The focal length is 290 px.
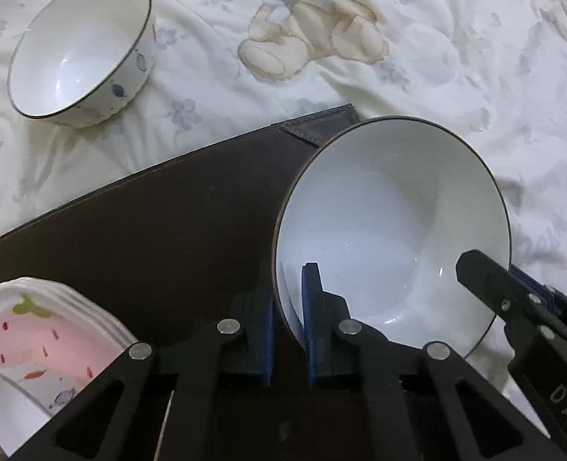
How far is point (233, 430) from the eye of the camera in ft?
0.538

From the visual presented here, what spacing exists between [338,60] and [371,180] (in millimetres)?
92

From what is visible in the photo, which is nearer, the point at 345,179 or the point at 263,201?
the point at 345,179

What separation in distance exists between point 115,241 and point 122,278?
24 mm

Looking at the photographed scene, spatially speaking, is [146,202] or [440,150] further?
[146,202]

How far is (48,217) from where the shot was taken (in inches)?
6.15

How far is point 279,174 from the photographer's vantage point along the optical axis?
16.7 cm

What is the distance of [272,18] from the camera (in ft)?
0.545

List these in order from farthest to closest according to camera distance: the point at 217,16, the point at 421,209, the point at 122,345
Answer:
the point at 217,16
the point at 421,209
the point at 122,345

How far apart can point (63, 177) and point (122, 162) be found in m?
0.053

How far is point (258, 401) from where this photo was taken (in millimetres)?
165

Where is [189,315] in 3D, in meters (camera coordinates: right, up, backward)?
(-0.057, -0.052, -0.163)

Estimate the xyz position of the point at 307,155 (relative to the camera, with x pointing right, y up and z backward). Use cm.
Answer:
(1.5, 4.5, -16.8)

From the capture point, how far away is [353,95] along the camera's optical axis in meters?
0.166

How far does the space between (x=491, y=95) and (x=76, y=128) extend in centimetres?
30.1

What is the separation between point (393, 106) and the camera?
0.522 feet

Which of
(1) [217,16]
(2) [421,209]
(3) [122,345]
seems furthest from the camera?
(1) [217,16]

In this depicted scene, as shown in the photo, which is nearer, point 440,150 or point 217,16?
point 440,150

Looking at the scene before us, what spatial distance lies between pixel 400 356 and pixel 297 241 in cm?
7.1

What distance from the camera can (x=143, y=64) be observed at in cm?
13.6

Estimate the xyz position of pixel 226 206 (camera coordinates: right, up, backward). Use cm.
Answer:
(-3.3, 1.4, -16.5)

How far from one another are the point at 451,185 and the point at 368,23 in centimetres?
12.5

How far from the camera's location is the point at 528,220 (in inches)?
5.90
